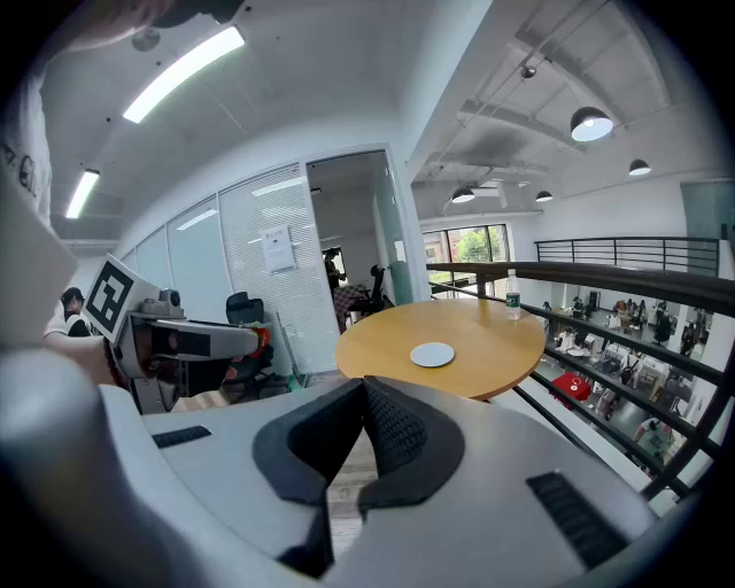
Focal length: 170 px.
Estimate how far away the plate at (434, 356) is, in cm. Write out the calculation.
Real size ≈ 15.3 cm
Edge pixels: (410, 355), (454, 355)
Size in the image = 454 - 410 = 44 px
Depth = focal length · real size / size in the image = 170 · 15.3 / 44 = 59.1 cm
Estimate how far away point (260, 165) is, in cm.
151.4
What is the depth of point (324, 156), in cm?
155.6
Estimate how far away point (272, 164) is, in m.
1.525
